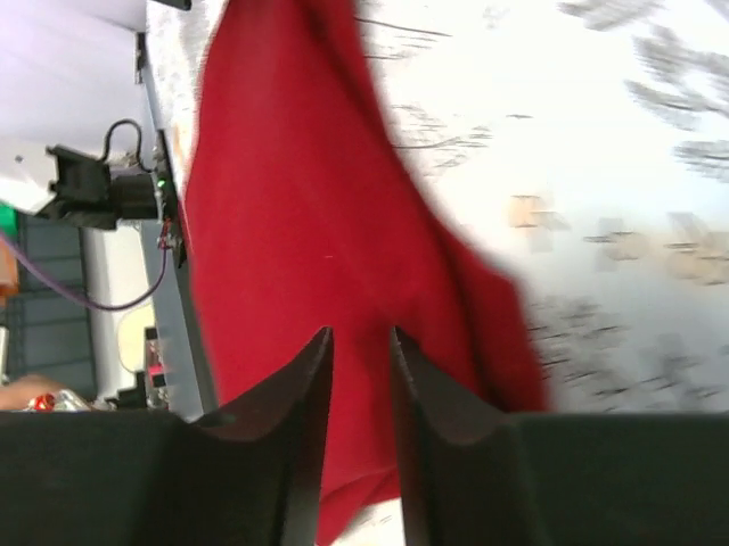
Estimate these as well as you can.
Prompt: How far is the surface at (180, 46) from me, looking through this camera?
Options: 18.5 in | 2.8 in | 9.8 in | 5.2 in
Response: 18.5 in

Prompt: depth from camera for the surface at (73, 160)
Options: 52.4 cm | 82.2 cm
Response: 52.4 cm

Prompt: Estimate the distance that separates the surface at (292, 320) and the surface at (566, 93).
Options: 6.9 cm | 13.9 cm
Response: 13.9 cm

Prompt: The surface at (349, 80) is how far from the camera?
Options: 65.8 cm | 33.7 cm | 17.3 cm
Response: 17.3 cm

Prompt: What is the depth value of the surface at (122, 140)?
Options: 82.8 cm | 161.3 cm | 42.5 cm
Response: 82.8 cm

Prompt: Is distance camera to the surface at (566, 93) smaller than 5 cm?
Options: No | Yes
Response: No

